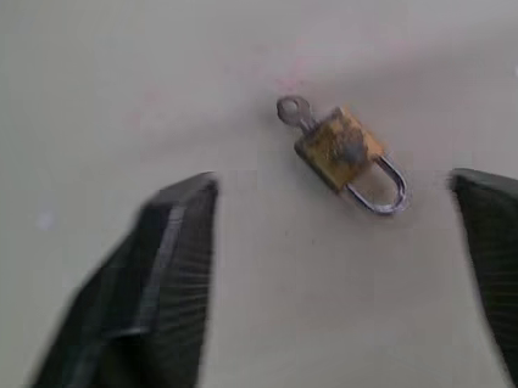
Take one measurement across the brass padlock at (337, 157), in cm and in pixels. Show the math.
Actual size ≈ 2.3 cm
Opposite edges: (319, 176), (365, 129)
Size in the image = √((365 − 319)² + (176 − 129)²) = 66 px
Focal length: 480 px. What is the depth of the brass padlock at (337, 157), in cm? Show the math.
Distance from the camera = focal length × actual size / size in the image = 480 × 2.3 / 66 = 16.7 cm
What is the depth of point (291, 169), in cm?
16.9
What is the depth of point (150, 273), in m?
0.066
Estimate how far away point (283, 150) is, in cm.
17.2
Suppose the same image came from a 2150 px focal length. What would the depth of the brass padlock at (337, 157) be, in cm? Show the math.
Distance from the camera = focal length × actual size / size in the image = 2150 × 2.3 / 66 = 74.9 cm
